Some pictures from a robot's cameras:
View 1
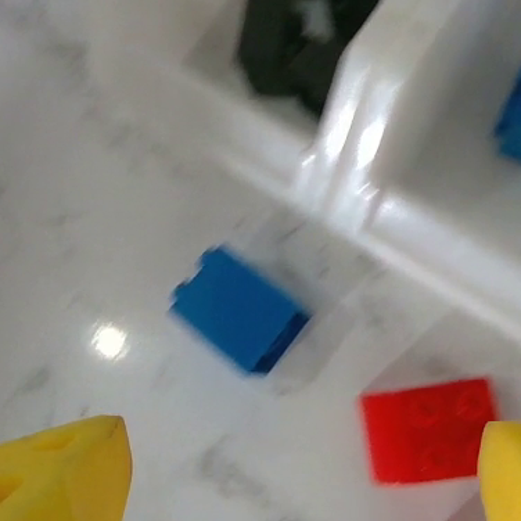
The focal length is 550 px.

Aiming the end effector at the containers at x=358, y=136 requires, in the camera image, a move up.
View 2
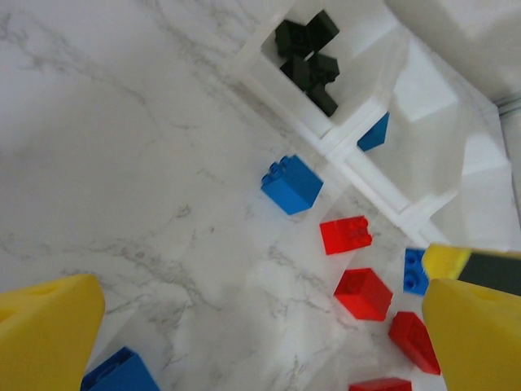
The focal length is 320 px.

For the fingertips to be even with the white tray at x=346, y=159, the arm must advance 216 mm.
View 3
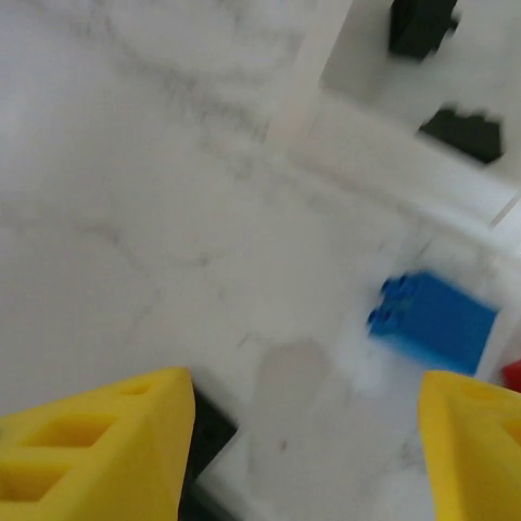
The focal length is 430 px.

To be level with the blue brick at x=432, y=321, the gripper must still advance 71 mm.
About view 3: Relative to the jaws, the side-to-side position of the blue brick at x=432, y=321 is 51 mm right.
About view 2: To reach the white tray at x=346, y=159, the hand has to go right.
